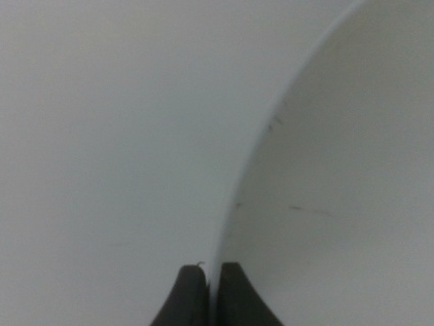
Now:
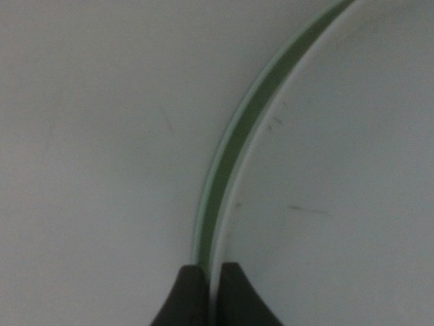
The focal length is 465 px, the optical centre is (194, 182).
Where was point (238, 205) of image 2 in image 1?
moved
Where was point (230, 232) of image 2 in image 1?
moved
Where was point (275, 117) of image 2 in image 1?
moved
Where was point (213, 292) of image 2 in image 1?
on the gripper
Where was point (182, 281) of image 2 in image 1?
on the gripper
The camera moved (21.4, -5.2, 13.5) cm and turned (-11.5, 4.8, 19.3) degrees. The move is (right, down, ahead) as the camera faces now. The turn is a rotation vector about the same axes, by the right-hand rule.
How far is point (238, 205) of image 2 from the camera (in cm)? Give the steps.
In image 1: it moved, so can't triangulate
Depth ≈ 14.8 cm
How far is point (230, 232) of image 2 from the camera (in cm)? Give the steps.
In image 1: it moved, so can't triangulate
Depth ≈ 14.7 cm
